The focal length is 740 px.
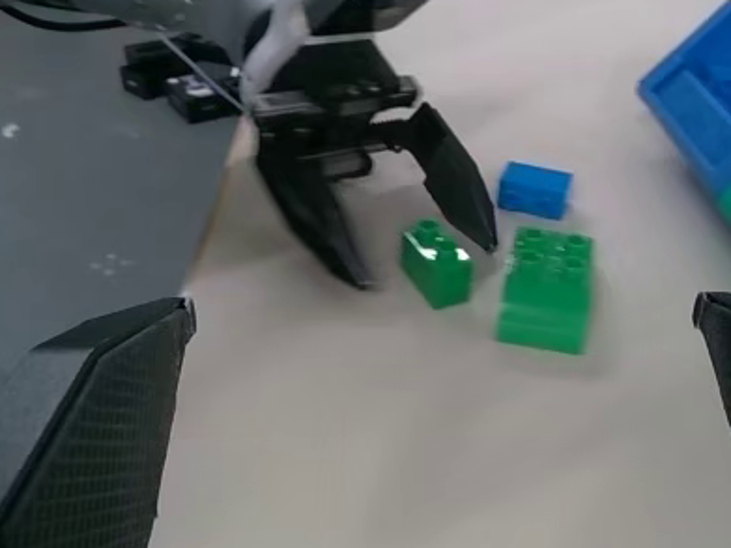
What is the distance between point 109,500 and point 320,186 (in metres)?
0.223

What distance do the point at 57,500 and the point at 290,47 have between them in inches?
9.69

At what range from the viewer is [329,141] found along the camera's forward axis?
1.037 feet

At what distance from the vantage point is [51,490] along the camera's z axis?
64 millimetres

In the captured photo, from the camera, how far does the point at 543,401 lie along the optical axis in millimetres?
238

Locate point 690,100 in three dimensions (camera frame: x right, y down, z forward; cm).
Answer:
(15.5, -8.3, 34.1)

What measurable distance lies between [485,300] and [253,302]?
0.087m

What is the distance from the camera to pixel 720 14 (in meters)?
0.354

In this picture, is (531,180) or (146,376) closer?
(146,376)

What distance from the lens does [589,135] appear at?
391 mm

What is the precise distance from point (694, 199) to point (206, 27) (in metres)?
0.241

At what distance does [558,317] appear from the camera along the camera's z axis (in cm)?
25.4

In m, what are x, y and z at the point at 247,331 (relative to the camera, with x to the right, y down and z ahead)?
(-0.041, 0.020, 0.264)

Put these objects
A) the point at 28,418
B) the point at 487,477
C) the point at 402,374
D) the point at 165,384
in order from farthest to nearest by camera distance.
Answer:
1. the point at 402,374
2. the point at 487,477
3. the point at 165,384
4. the point at 28,418

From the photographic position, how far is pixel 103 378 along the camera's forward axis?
74 mm

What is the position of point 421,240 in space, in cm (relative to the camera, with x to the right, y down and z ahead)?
(2.2, -1.3, 28.1)

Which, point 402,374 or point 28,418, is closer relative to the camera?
point 28,418

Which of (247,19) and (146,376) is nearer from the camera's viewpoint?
(146,376)

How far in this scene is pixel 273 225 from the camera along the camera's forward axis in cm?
31.5

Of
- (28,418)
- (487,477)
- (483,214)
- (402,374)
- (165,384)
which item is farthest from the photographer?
(483,214)

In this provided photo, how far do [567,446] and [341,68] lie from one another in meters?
0.177

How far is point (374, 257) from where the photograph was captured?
30.0cm

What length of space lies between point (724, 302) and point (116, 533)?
7.7 cm
